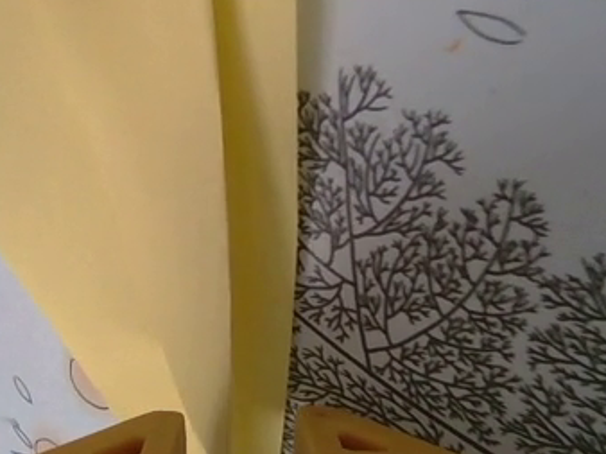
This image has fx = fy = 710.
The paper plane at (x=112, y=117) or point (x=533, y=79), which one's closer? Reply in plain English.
Point (x=533, y=79).
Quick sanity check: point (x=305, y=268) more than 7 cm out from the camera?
yes
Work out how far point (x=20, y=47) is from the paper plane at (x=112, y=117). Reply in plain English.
roughly 2.2 cm
